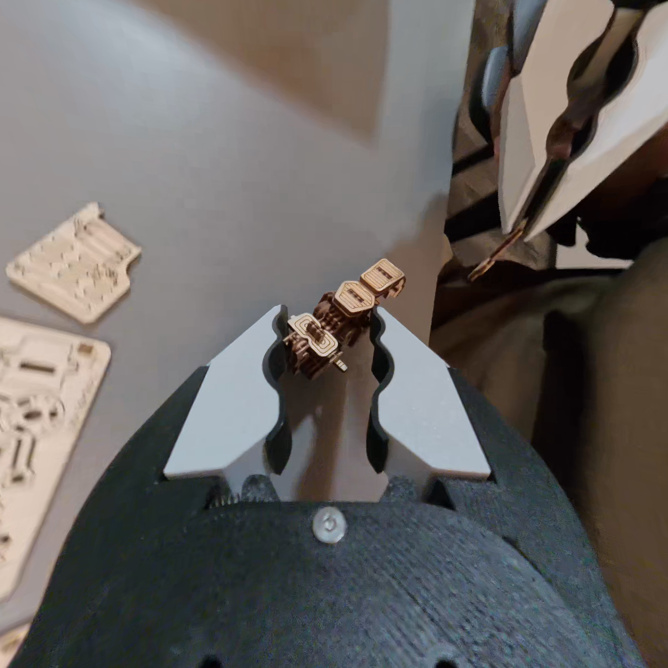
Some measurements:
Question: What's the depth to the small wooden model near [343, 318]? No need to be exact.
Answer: ~13 cm

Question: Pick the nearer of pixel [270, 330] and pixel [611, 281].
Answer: pixel [270, 330]

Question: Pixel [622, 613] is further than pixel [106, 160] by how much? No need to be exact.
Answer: ~5 cm

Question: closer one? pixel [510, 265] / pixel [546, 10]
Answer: pixel [546, 10]

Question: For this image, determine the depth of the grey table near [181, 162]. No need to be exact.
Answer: ~13 cm

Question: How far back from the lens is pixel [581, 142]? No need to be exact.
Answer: ~11 cm

